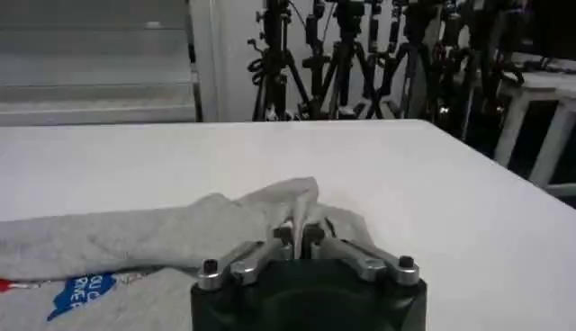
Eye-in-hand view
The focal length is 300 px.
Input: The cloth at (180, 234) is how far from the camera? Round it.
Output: 10 inches
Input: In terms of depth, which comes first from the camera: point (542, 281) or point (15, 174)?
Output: point (542, 281)
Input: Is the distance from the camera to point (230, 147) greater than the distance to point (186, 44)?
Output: nope
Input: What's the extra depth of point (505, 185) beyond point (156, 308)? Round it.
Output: 6 inches
